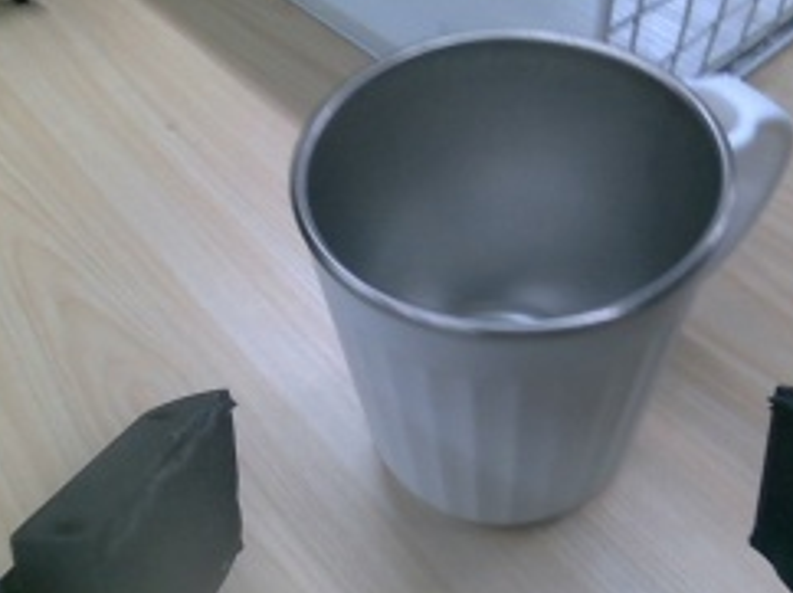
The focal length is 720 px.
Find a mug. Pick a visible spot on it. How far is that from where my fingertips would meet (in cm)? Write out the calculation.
Where the fingertips would meet: pixel (491, 427), depth ≈ 11.2 cm
Mug: pixel (532, 273), depth ≈ 21.6 cm
Forward = object depth - fingertip depth = 21.6 - 11.2 = 10.4 cm
Right of the fingertips ≈ 2.1 cm
Down from the fingertips ≈ -4.1 cm
Distance = √(forward² + right² + down²) = √(10.4² + 2.1² + (-4.1)²) = 11.4 cm
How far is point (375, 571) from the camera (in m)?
0.202
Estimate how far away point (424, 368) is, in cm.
13.6
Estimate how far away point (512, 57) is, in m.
0.165
